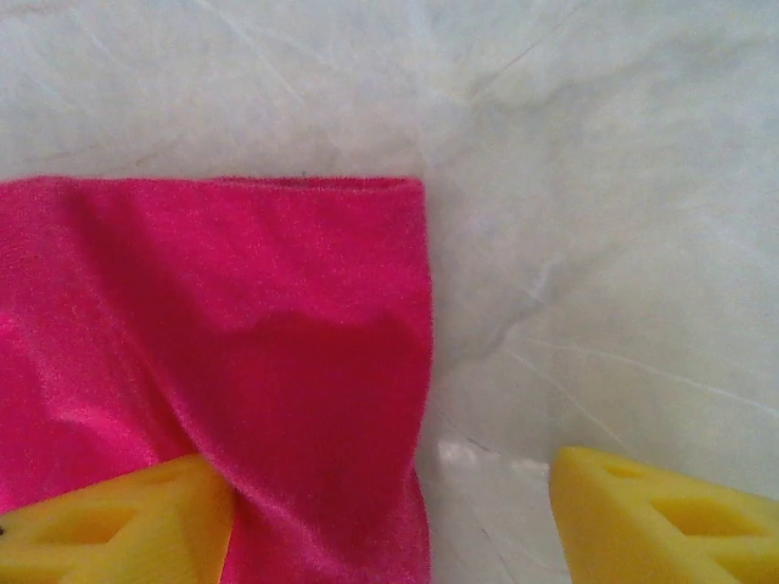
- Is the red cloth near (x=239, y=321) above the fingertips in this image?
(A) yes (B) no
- A
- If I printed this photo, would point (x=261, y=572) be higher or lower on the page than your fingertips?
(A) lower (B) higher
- A
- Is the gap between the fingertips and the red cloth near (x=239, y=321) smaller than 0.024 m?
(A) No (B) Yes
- A
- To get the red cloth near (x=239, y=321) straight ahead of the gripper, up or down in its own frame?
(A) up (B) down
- A
